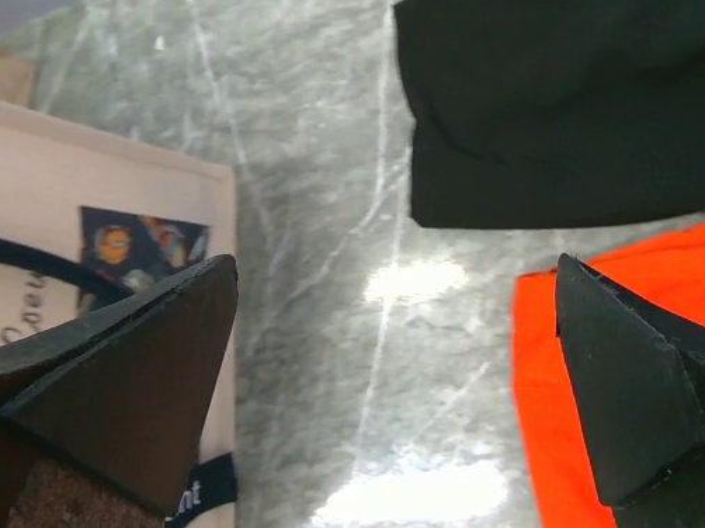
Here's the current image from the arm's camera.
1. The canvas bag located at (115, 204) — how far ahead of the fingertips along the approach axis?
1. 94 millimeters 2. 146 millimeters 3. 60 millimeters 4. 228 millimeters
2
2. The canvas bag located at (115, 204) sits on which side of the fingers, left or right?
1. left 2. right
1
